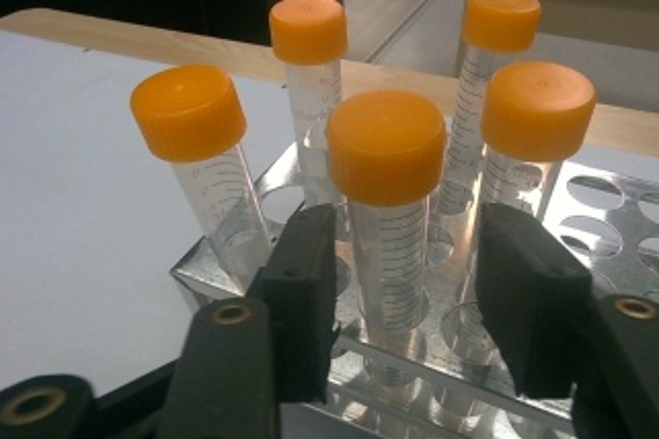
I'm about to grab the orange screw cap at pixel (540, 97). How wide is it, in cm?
2.0 centimeters
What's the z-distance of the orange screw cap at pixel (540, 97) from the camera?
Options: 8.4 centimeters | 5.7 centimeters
8.4 centimeters
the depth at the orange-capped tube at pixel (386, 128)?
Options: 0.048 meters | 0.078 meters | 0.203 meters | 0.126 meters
0.078 meters
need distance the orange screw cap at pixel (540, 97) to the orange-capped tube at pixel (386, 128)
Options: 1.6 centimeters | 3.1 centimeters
3.1 centimeters
